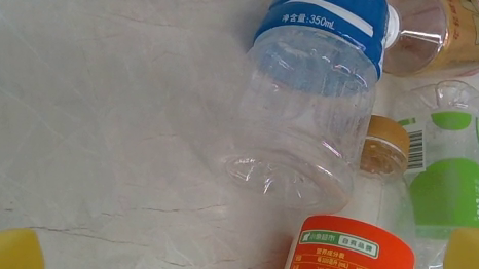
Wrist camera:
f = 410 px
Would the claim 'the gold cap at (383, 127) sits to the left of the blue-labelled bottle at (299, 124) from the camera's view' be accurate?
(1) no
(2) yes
(1) no

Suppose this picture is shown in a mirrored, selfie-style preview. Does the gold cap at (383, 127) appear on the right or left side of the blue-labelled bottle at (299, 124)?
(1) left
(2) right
(1) left

